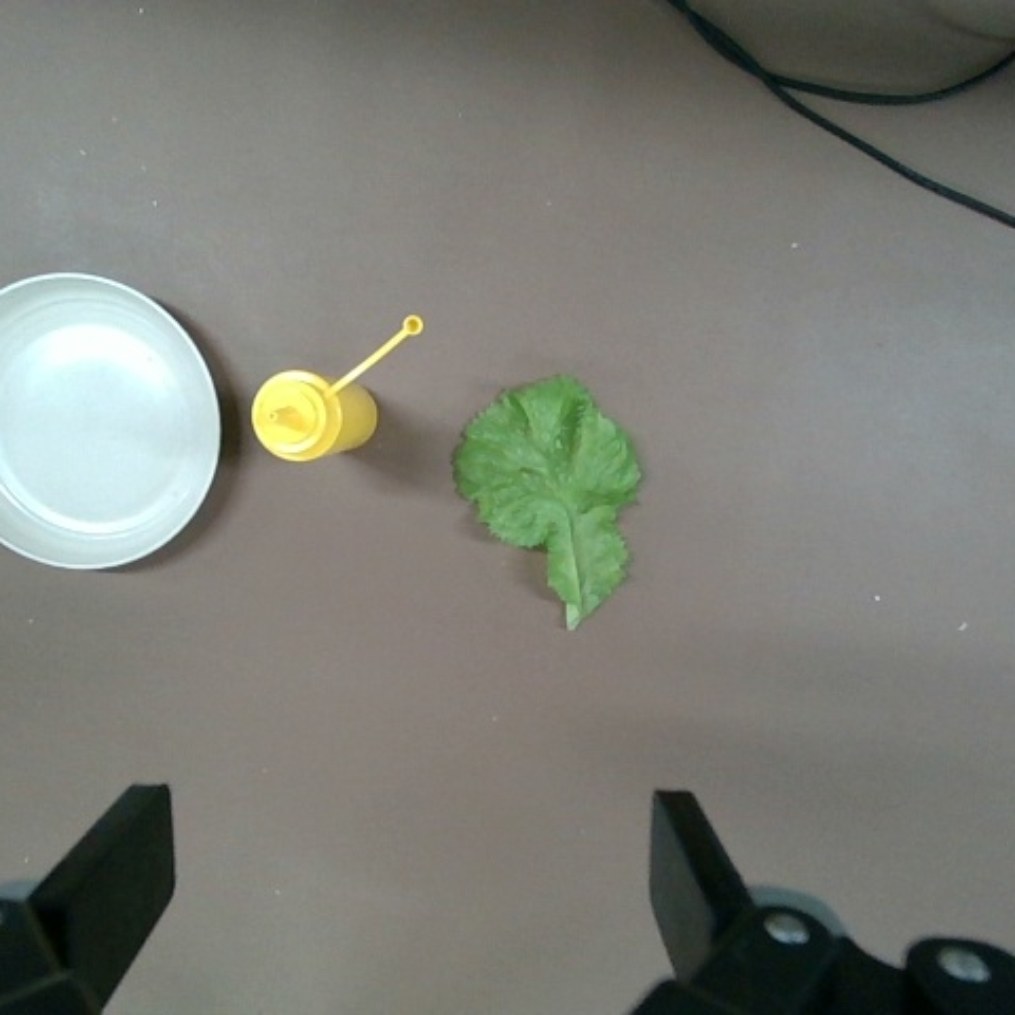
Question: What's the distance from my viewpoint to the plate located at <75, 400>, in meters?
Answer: 0.565 meters

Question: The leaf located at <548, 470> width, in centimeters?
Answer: 14.1 centimeters

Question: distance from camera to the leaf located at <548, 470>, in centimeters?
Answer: 54.7 centimeters

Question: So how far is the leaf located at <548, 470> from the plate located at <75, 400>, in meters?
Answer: 0.331 meters

